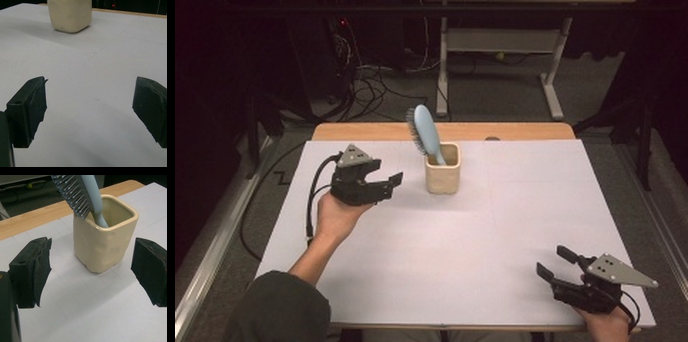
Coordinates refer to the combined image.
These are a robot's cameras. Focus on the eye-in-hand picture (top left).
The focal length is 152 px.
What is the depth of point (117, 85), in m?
0.197
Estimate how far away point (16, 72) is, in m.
0.240
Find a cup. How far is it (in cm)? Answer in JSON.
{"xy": [69, 14], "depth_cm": 31.1}
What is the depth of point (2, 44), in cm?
33.0
